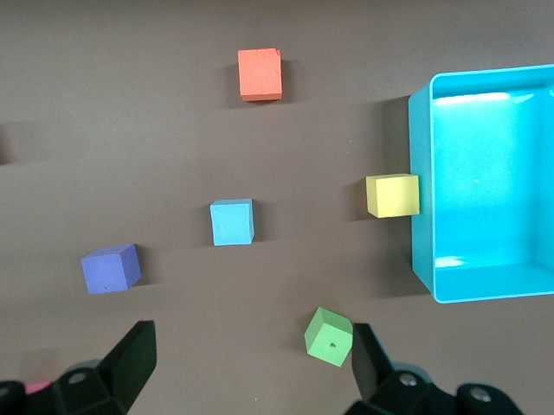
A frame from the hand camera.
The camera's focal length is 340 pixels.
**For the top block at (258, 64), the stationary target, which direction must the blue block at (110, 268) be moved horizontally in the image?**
right

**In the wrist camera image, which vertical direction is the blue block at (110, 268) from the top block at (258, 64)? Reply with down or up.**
down

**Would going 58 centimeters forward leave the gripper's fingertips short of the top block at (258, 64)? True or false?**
false

